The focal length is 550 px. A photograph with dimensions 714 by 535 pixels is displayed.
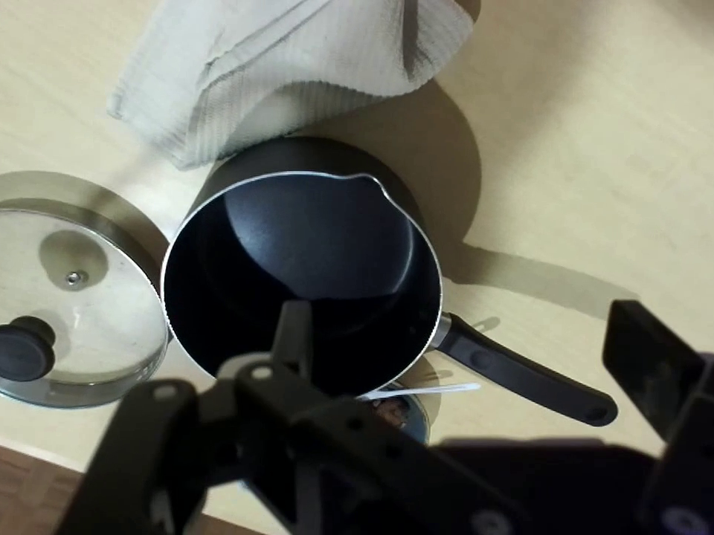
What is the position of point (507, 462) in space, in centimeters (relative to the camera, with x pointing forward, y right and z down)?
(9.2, 2.5, 3.3)

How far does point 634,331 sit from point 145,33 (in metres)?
0.369

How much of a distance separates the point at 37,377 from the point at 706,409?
17.90 inches

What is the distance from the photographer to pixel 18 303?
1.585 ft

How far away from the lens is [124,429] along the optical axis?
0.097 meters

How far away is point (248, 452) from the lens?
11.7cm

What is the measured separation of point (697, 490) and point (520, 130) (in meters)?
0.399

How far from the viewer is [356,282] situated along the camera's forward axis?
49.1 centimetres

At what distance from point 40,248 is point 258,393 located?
0.426 m

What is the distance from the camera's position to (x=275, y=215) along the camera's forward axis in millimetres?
454

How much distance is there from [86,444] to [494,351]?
1.425 ft

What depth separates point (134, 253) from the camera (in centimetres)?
44.8

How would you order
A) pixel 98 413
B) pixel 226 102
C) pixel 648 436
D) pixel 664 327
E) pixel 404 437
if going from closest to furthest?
pixel 404 437, pixel 664 327, pixel 226 102, pixel 98 413, pixel 648 436

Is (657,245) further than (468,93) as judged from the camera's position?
Yes

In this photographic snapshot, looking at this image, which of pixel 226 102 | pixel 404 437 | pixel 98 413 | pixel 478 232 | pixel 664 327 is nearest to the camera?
pixel 404 437

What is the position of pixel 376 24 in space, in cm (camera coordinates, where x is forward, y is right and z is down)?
(37.5, 1.4, -16.7)

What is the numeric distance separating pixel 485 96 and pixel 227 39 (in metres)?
0.196

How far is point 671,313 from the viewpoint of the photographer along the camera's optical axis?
0.533 m

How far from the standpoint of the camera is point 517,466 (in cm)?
9.1

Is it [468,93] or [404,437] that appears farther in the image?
[468,93]

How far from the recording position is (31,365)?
41.9 centimetres

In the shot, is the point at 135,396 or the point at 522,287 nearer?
the point at 135,396

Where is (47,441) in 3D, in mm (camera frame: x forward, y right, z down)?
(573, -325, 183)
